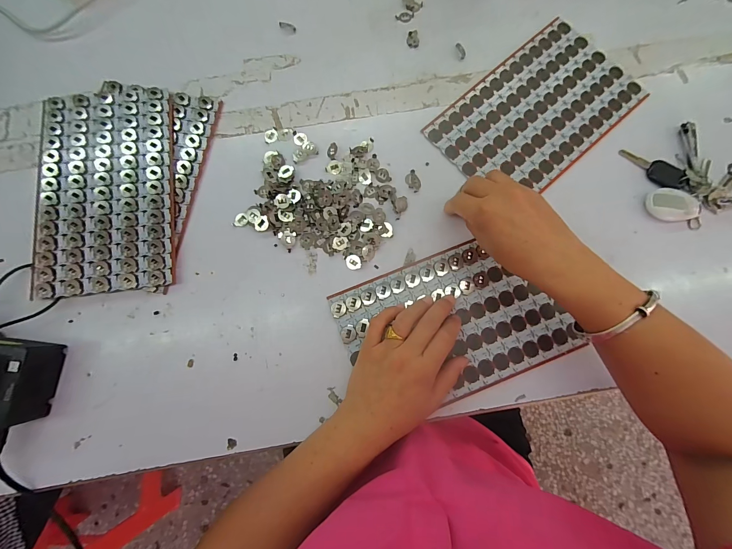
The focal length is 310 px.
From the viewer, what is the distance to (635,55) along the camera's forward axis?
408 mm

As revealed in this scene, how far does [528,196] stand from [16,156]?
1.919ft

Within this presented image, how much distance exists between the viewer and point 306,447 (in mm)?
302

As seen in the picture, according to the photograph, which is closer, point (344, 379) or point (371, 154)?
point (344, 379)

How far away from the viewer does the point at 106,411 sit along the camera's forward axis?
1.110 feet

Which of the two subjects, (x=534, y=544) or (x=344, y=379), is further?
(x=344, y=379)

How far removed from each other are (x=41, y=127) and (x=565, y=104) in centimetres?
64.9

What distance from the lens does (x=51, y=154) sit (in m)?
0.365

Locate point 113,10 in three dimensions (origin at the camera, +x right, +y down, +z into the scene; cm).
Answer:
(-33.7, -35.3, 41.3)

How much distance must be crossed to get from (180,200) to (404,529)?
15.44 inches

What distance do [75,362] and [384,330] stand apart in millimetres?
350

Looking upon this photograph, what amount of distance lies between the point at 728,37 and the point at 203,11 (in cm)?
69.8

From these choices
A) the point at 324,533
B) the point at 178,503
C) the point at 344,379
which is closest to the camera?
the point at 324,533

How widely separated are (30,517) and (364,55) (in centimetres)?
94.2

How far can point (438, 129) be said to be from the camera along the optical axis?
0.388 meters

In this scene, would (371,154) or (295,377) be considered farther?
(371,154)

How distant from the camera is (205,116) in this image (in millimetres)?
386

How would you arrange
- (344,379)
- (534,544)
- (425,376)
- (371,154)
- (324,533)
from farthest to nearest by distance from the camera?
(371,154)
(344,379)
(425,376)
(324,533)
(534,544)

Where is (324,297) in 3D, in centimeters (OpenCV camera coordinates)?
(-4.8, 2.6, 35.5)

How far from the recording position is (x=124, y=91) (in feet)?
1.263

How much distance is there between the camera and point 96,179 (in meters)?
0.364

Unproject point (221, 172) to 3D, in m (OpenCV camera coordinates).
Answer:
(-0.177, -0.126, 0.380)

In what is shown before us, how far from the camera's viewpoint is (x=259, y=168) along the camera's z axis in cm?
37.9
